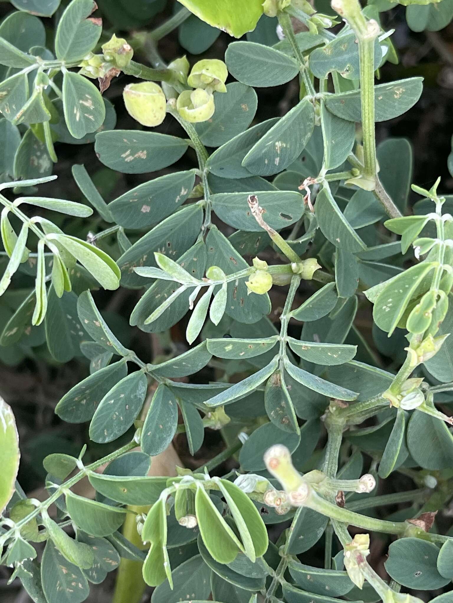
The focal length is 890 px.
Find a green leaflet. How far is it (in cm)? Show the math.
Location: (383, 100)
Opposite edges: (328, 108), (421, 92)
Apparent size = sqrt((421 - 328)^2 + (108 - 92)^2) = 94 px
Real size ≈ 2.4 cm
Depth = focal length * real size / apparent size = 890 * 2.4 / 94 = 22.7 cm
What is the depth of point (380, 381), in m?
0.238
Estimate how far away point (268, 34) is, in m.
0.293
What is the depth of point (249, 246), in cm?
26.0
